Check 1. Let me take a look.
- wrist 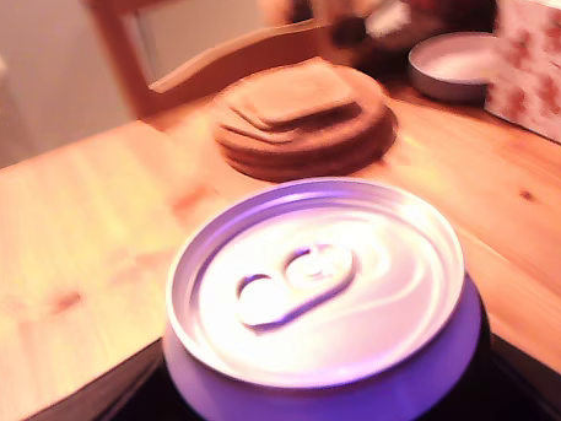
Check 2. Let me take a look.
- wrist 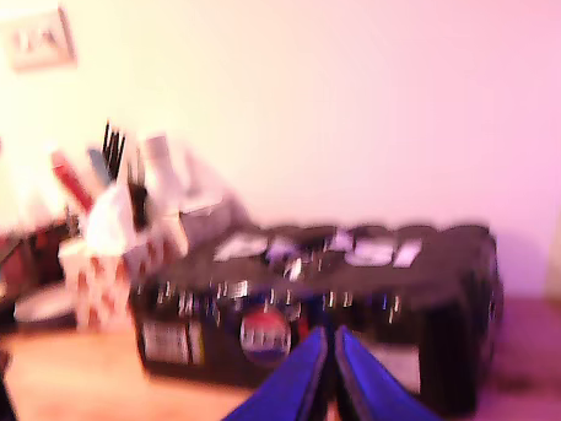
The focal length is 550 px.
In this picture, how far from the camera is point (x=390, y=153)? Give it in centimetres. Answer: 74.4 cm.
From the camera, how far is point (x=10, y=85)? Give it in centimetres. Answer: 101.1 cm.
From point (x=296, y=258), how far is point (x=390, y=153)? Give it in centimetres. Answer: 20.6 cm.
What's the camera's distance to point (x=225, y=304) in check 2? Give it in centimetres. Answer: 57.9 cm.
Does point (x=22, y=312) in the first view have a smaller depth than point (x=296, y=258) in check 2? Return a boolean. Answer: True
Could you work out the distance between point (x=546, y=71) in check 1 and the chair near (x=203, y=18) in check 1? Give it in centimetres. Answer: 140.7 cm.
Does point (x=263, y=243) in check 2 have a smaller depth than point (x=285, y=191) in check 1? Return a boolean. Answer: False
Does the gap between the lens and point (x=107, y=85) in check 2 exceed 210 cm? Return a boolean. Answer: False
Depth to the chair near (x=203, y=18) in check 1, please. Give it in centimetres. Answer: 172.5 cm.
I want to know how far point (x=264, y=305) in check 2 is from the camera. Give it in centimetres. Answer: 55.6 cm.
